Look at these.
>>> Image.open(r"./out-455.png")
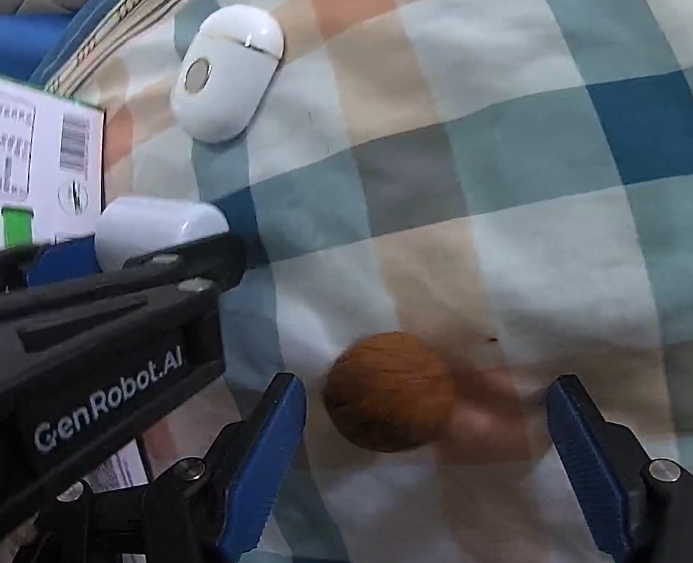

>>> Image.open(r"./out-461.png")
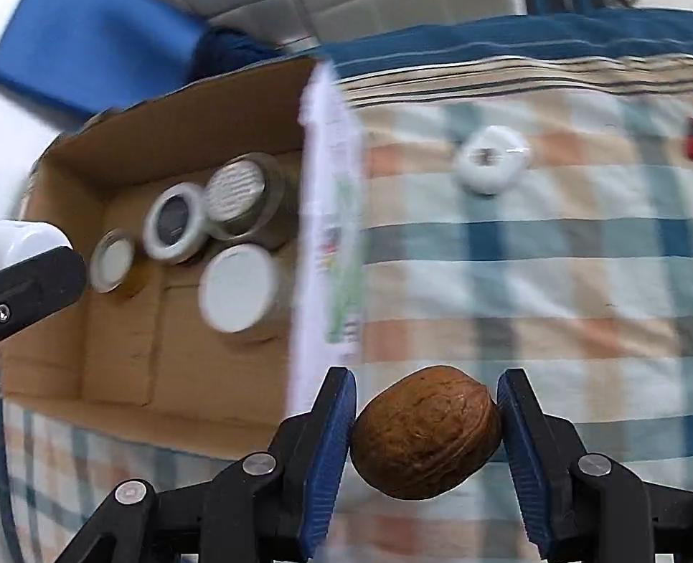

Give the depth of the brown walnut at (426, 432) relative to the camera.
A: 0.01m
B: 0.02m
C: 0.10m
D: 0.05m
C
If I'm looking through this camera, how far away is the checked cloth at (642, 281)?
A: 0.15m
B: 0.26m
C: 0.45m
B
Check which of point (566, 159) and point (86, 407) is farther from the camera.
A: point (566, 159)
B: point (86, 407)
B
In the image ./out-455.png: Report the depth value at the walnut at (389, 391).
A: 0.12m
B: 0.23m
A
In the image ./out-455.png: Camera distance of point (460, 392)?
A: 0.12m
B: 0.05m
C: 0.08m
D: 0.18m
A
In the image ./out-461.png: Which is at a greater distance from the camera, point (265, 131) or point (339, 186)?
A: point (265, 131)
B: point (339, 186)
A
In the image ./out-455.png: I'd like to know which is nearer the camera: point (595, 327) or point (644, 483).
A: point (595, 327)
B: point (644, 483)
B
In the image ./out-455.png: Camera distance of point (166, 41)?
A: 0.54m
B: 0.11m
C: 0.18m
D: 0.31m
C
